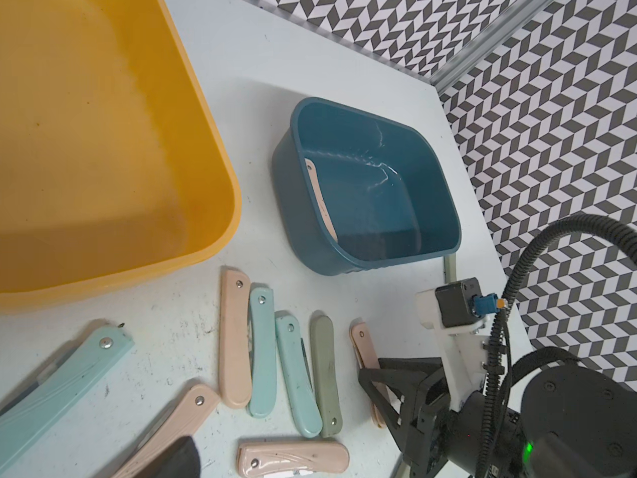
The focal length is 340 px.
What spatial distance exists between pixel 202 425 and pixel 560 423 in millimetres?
223

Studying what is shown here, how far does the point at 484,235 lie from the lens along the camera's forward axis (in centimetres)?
63.7

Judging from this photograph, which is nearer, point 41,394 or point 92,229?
point 41,394

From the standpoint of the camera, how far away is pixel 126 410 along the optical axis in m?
0.22

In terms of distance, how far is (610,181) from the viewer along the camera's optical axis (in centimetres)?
55.4

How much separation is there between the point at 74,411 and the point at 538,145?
0.76m

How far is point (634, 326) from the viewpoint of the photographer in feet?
1.81

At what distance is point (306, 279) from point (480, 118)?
583mm

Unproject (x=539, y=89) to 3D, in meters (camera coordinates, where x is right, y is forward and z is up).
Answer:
(0.421, 0.616, 0.266)

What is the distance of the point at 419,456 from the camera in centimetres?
24.8

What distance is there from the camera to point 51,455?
19.3cm

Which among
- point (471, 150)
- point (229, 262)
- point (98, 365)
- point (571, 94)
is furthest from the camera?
point (471, 150)

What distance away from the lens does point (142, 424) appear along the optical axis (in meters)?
0.22

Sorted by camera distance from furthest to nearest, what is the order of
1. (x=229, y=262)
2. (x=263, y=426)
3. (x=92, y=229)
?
(x=229, y=262) → (x=263, y=426) → (x=92, y=229)

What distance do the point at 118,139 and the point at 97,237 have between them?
7.4cm

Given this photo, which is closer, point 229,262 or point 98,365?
point 98,365

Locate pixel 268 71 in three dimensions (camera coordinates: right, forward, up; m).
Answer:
(-0.055, 0.403, 0.181)

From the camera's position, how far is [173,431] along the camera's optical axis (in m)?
0.23

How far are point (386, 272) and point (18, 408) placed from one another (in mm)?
338

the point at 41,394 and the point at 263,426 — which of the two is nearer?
the point at 41,394

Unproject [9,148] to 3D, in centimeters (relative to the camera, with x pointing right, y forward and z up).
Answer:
(-18.9, 22.6, 5.2)

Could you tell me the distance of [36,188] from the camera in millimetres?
228

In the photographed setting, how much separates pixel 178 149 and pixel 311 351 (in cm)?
19.7
